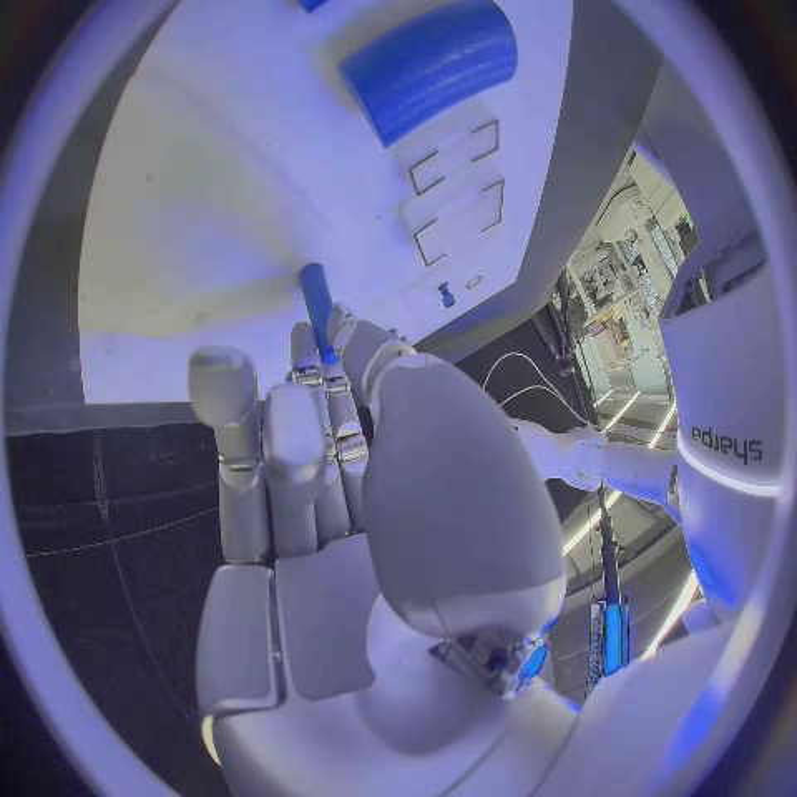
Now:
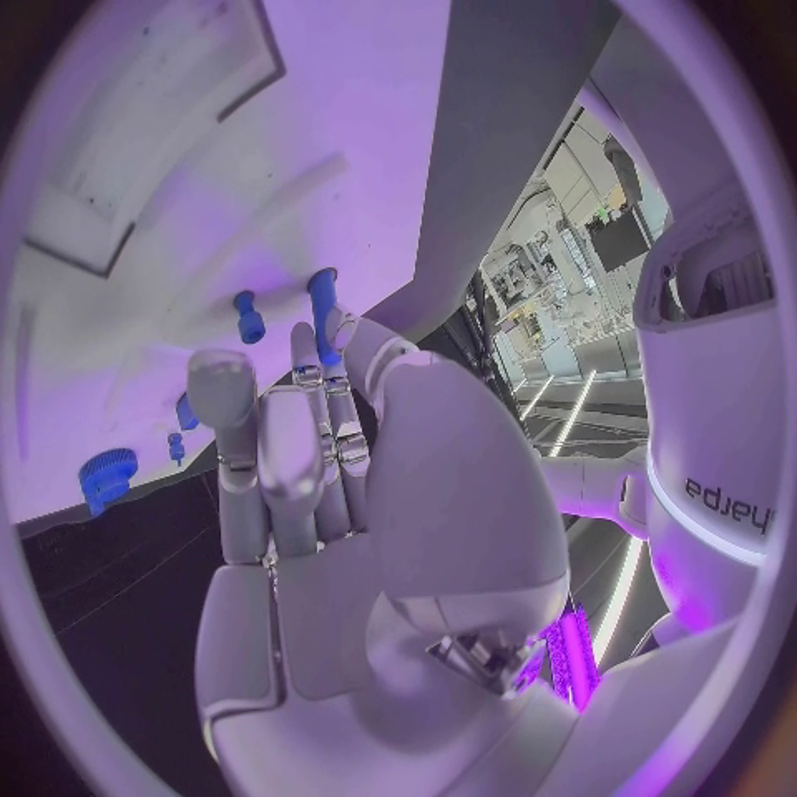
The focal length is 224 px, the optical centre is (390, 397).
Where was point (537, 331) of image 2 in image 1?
[625, 338]
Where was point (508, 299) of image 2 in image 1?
[598, 300]
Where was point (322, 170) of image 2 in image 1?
[488, 235]
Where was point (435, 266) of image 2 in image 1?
[530, 273]
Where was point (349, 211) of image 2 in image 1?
[493, 250]
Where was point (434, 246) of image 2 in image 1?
[530, 262]
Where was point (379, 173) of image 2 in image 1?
[508, 233]
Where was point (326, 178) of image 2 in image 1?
[489, 238]
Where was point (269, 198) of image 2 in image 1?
[468, 246]
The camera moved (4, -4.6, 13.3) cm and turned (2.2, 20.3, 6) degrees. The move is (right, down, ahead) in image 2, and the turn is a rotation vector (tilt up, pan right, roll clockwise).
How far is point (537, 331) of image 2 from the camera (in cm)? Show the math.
Same point in image 1: (625, 338)
Lens distortion: too large to triangulate
Estimated depth ≈ 290.2 cm
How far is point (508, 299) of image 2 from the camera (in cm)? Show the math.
Same point in image 1: (598, 300)
Lens distortion: too large to triangulate
Estimated depth ≈ 307.9 cm
